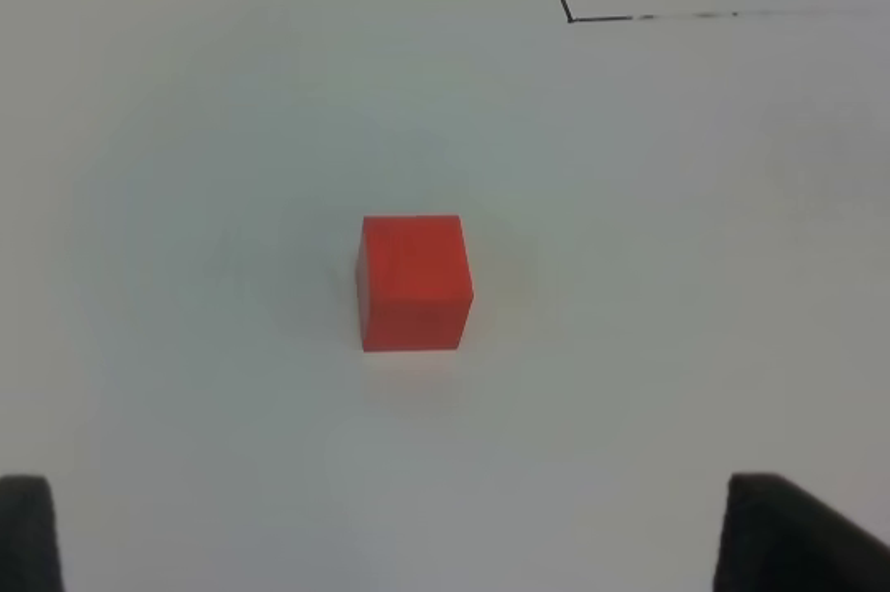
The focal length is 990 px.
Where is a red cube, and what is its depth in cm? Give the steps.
Location: (415, 283)
Edges: (415, 216), (415, 351)
Apparent size = 351 - 216 = 135 px
True size: about 5.4 cm
Distance from the camera = focal length * true size / apparent size = 990 * 5.4 / 135 = 39.6 cm
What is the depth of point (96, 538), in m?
0.344
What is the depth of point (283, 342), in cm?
39.8
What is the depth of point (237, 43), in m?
0.501
